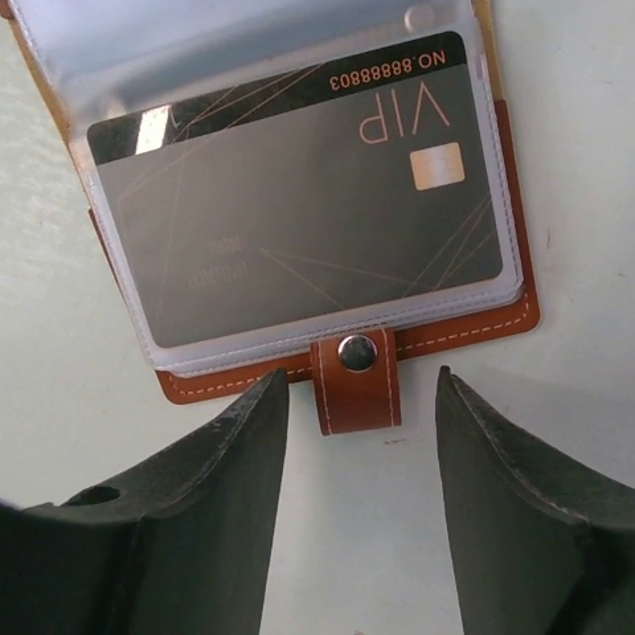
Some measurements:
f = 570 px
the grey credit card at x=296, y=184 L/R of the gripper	left
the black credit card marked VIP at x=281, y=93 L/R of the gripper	left
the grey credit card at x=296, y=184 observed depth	127 millimeters
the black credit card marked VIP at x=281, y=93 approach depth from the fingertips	33 millimeters
